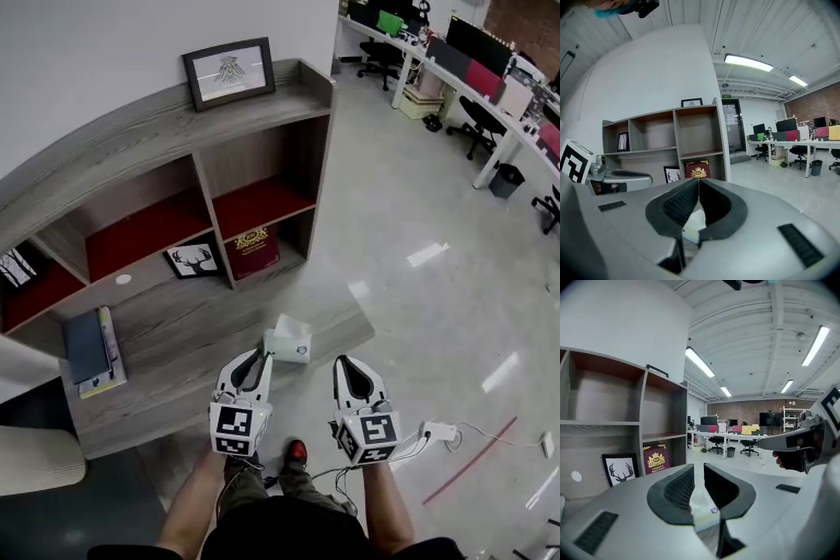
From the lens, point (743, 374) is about 2.7 m away.
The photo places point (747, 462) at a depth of 2.0 m.
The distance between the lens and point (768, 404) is 3.9 m.
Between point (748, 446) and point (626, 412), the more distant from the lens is point (748, 446).
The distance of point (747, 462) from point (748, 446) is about 1.4 m.
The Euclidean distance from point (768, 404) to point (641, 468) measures 5.7 m.
